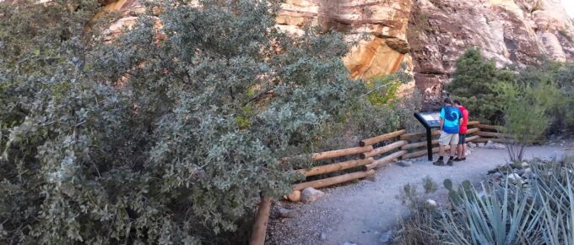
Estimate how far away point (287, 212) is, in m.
6.578
